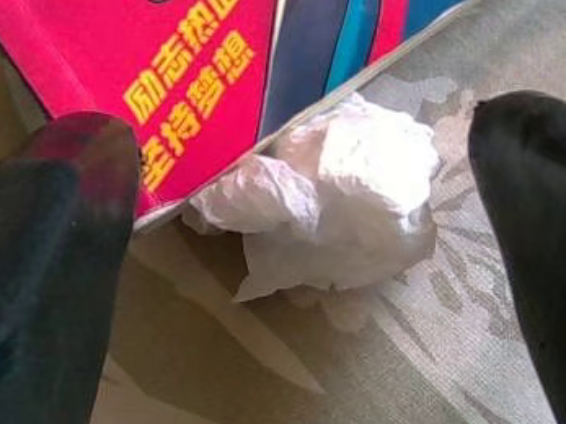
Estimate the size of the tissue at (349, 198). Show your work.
Real size ≈ 3.7 cm
Endpoints: (245, 256), (436, 150)
Size in the image = sqrt((436 - 245)^2 + (256 - 150)^2) = 218 px
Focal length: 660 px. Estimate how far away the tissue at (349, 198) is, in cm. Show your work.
Depth = focal length * real size / size in the image = 660 * 3.7 / 218 = 11.2 cm
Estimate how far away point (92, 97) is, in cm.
10.4
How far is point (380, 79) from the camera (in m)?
0.12
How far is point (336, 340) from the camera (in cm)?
11.8
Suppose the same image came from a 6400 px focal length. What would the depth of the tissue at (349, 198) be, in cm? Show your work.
Depth = focal length * real size / size in the image = 6400 * 3.7 / 218 = 108.6 cm
